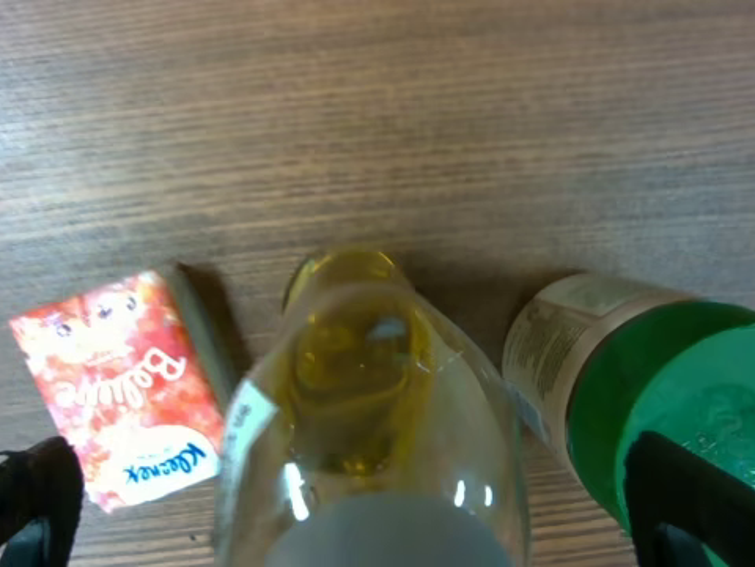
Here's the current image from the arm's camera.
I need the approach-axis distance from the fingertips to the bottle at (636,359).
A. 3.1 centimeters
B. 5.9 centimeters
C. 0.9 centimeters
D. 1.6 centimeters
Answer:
A
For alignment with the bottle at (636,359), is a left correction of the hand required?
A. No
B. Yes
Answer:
A
